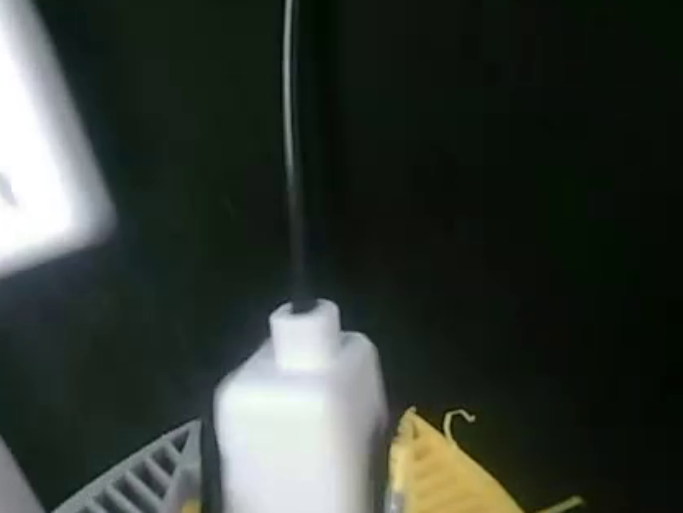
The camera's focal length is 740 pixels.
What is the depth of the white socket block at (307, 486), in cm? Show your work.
True size ≈ 2.5 cm
Opposite edges: (224, 489), (374, 485)
Size in the image = √((374 − 224)² + (489 − 485)²) = 150 px
Distance from the camera = focal length × true size / size in the image = 740 × 2.5 / 150 = 12.3 cm
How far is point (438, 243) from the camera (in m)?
0.13
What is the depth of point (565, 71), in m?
0.12
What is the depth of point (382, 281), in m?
0.13
